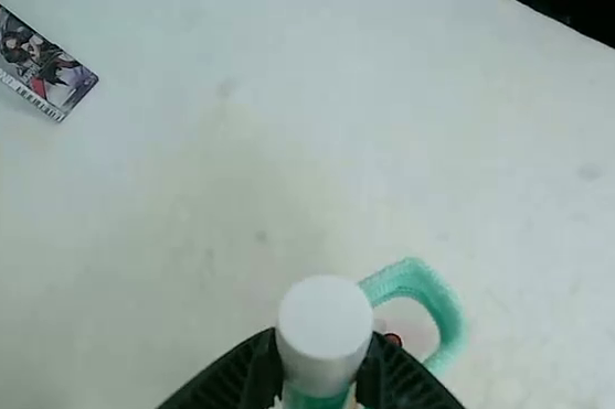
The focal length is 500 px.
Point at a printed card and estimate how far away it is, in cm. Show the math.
Pixel: (34, 66)
Edge pixels: (4, 84), (40, 35)
Apparent span = √((40 − 4)² + (84 − 35)²) = 61 px
Actual span ≈ 4.9 cm
Distance = focal length × actual span ÷ apparent span = 500 × 4.9 ÷ 61 = 40.2 cm
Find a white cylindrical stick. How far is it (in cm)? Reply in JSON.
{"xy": [324, 318], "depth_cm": 11.8}
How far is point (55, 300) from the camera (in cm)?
36.2
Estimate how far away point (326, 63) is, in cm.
40.9
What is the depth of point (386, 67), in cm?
40.4
